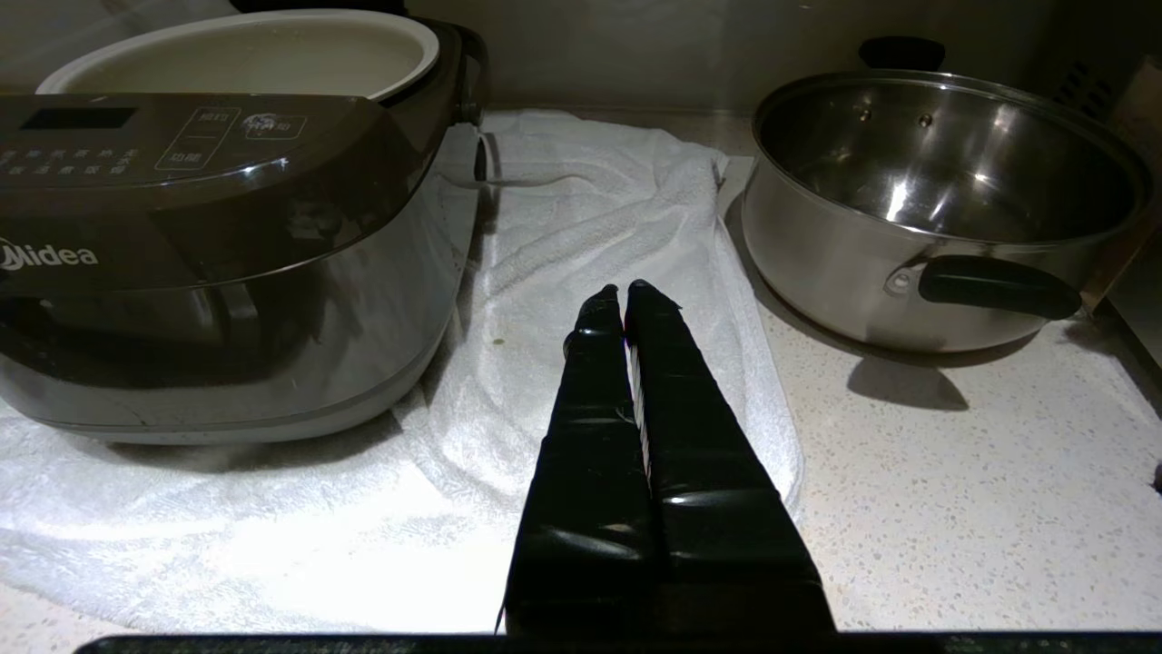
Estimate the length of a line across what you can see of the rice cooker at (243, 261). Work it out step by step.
Real size ≈ 17.1 cm
Edges: (243, 93), (243, 440)
Size in the image = 440 - 93 = 347 px
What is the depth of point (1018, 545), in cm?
31.8
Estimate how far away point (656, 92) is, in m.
0.612
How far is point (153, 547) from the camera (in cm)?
31.2
